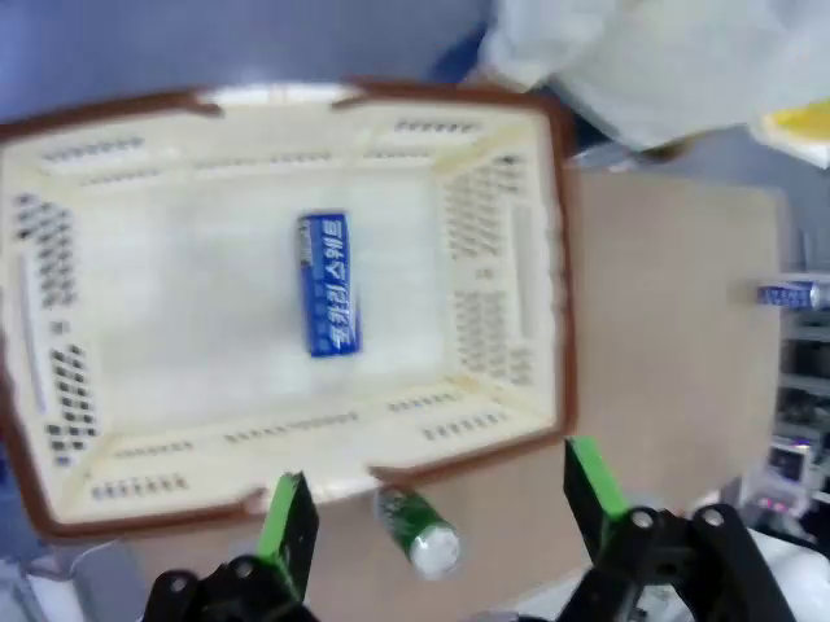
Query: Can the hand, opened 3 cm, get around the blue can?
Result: no
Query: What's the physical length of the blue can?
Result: 13.1 cm
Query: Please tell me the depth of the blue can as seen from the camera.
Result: 42.1 cm
